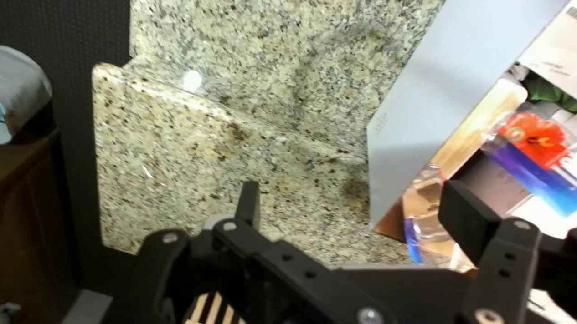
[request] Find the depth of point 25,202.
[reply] 178 cm
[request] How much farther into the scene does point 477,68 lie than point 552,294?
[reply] 21 cm
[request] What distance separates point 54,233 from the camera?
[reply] 216 cm
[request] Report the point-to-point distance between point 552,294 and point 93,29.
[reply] 182 cm
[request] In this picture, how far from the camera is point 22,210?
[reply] 178 cm
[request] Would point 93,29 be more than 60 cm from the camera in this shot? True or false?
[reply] True
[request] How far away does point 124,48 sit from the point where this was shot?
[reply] 155 cm
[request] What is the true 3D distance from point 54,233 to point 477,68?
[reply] 256 cm
